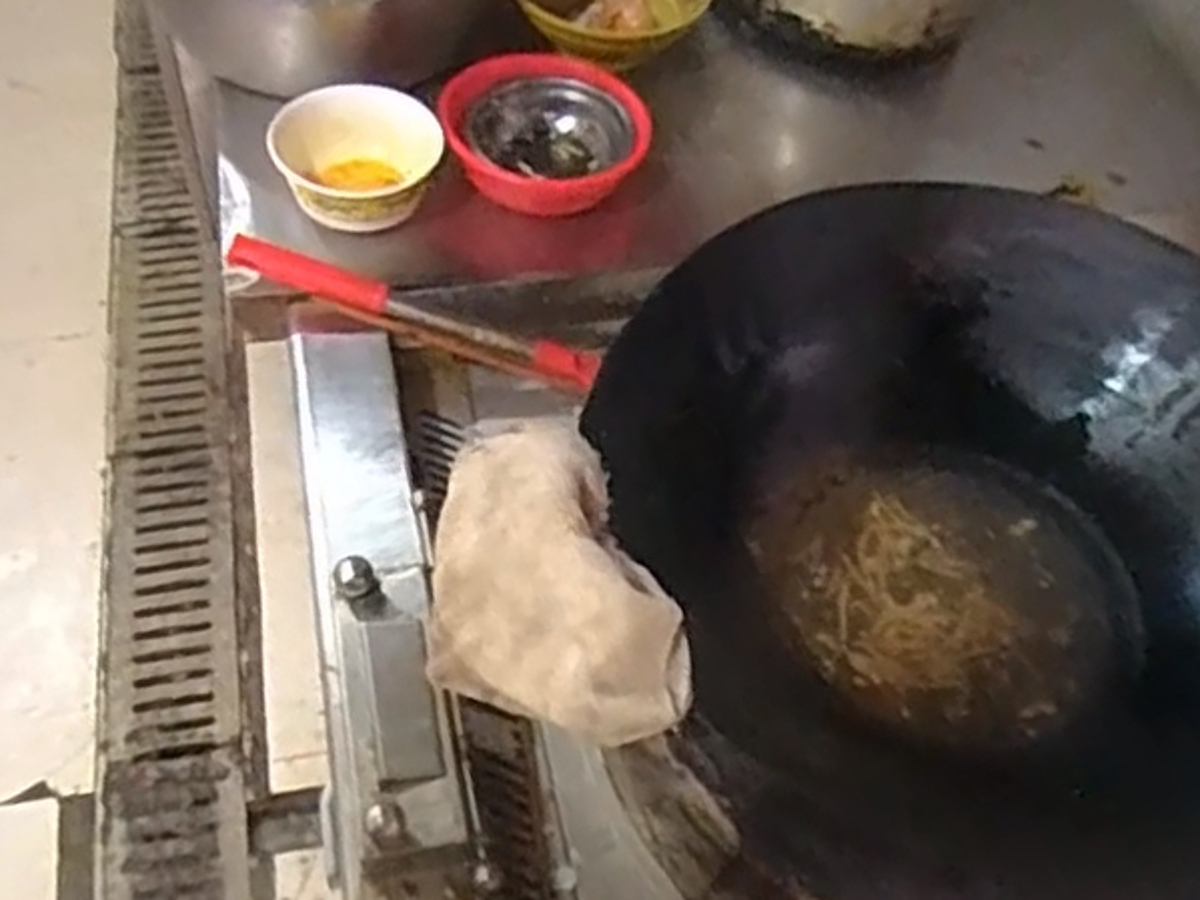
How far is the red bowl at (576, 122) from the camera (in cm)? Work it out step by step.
Edge pixels: (438, 119), (653, 120)
True size ≈ 18.9 cm
Apparent size = √((653 − 438)² + (120 − 119)²) = 215 px
Focal length ≈ 1200 px
Distance from the camera = focal length × true size / apparent size = 1200 × 18.9 / 215 = 105.5 cm
